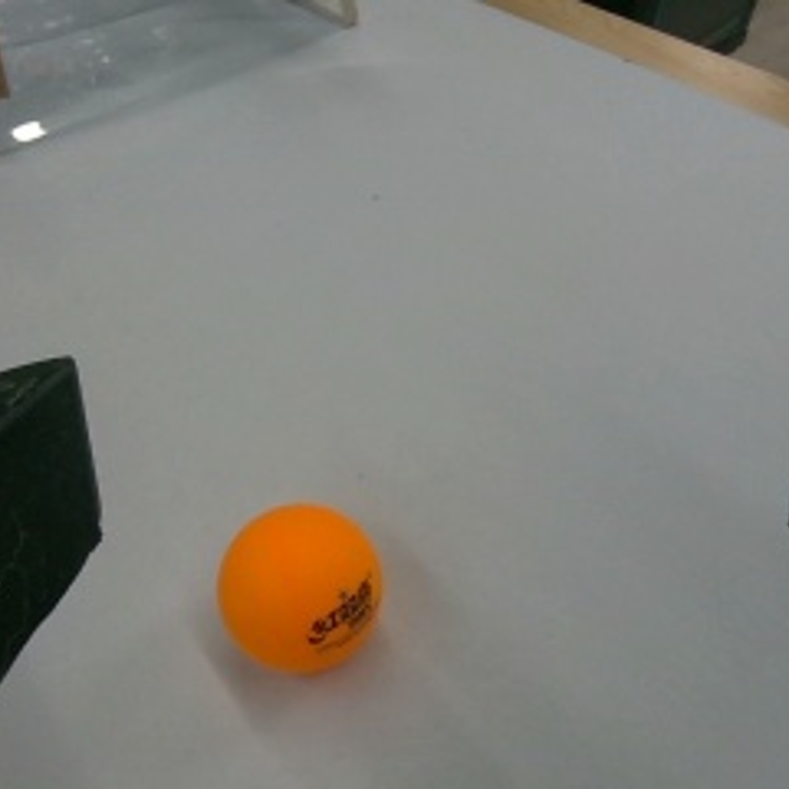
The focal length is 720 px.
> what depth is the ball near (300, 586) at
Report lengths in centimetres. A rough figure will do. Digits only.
16
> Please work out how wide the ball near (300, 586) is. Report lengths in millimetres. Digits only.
39
